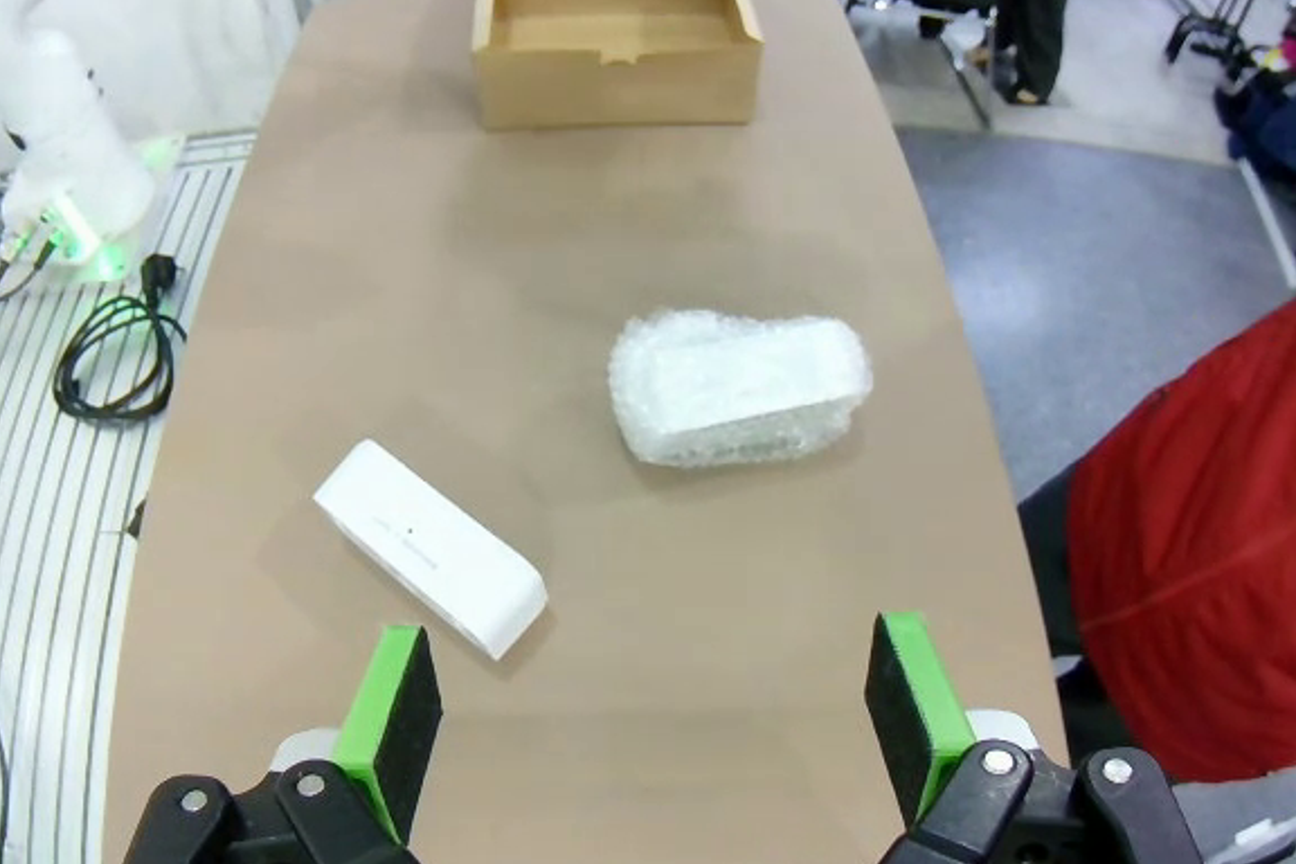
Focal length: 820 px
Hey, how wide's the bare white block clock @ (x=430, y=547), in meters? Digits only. 0.052
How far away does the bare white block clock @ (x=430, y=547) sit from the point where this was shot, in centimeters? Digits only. 41.7
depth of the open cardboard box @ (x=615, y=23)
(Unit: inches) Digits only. 30.9
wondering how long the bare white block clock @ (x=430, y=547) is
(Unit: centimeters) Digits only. 13.9
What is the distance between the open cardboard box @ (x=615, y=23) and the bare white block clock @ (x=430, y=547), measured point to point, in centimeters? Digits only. 60.4
